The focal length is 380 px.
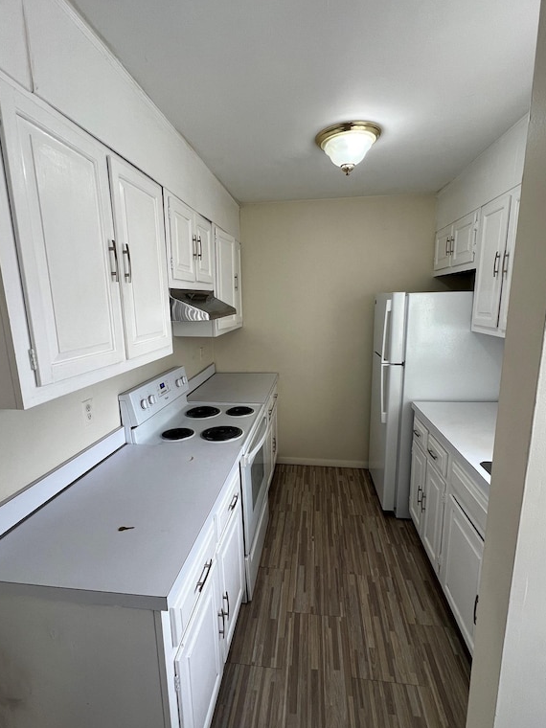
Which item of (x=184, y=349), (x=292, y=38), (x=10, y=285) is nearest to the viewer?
(x=10, y=285)

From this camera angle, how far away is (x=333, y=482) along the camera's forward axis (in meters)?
3.44

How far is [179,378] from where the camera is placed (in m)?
2.59

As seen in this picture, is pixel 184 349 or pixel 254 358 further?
pixel 254 358

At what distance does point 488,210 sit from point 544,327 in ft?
6.44

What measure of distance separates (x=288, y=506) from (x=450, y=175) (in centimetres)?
275

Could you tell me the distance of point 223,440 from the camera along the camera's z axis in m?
2.01

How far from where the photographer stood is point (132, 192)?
4.78 ft

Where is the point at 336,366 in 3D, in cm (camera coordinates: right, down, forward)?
(59, 3, 357)

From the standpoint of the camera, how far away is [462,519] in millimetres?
1799

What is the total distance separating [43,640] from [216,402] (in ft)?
5.99

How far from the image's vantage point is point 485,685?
0.85m

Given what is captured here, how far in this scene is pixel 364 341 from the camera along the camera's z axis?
349 centimetres

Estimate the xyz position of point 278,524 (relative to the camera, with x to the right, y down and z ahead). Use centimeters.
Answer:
(4, 121, 280)

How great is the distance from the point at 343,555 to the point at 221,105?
2604 mm

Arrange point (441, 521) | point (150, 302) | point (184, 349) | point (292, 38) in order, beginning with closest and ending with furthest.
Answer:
point (292, 38)
point (150, 302)
point (441, 521)
point (184, 349)

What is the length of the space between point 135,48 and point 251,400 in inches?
79.7

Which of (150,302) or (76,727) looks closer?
(76,727)

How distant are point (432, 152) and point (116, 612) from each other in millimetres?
2702

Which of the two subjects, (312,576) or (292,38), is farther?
(312,576)

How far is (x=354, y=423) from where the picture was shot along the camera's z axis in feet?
11.9

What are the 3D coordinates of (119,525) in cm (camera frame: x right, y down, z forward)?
(-52, 55, 124)

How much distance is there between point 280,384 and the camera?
370cm
